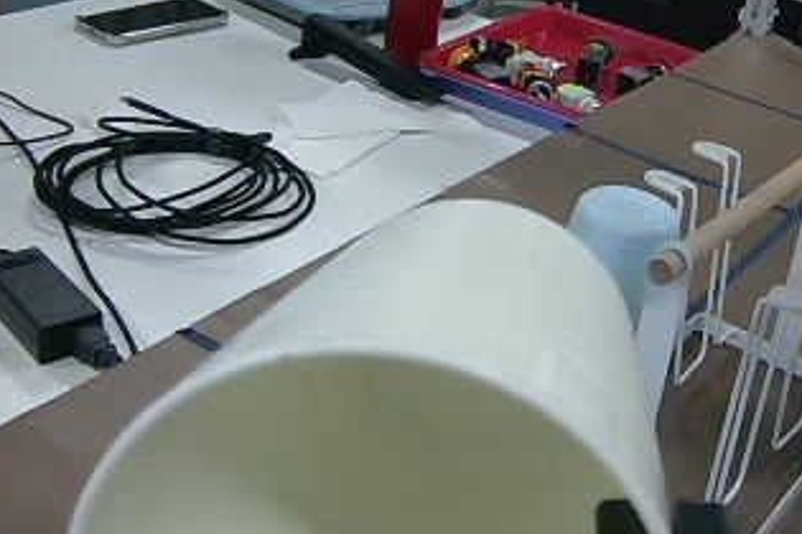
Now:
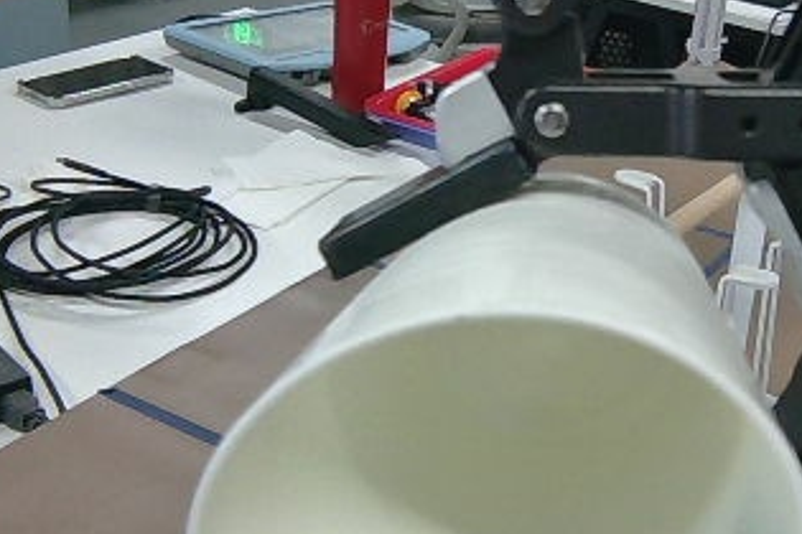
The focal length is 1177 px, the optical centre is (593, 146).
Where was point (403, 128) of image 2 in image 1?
[455, 83]
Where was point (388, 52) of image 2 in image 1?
[442, 6]
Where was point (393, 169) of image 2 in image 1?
[445, 124]
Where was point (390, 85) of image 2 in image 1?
[444, 39]
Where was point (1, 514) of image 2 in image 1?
[87, 448]
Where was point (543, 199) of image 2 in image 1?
moved
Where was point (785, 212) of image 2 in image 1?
moved
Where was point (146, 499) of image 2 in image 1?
hidden
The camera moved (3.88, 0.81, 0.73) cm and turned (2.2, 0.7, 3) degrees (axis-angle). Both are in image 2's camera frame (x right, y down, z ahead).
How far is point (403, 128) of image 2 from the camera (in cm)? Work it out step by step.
In image 1: (455, 83)
Lens distortion: small
With the camera's turn undone = (455, 83) rotated by (-2.2, -0.7, -3) degrees = (439, 136)
Parallax in x = 439 - 403 = 36 px
Pixels from centre = 439 - 593 = -154 px
Depth = (focal length * move right - pixels from centre * move ahead) / parallax = (1177 * 3.88 - (-154) * 0.73) / 36 = (4566.76 - (-112.42)) / 36 = 4679.18 / 36 = 130.0 cm
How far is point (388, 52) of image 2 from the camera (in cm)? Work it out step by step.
In image 1: (442, 6)
Lens distortion: small
With the camera's turn undone = (442, 6) rotated by (-2.2, -0.7, -3) degrees = (422, 60)
Parallax in x = 422 - 388 = 34 px
Pixels from centre = 422 - 593 = -171 px
Depth = (focal length * move right - pixels from centre * move ahead) / parallax = (1177 * 3.88 - (-171) * 0.73) / 34 = (4566.76 - (-124.83)) / 34 = 4691.59 / 34 = 138.0 cm
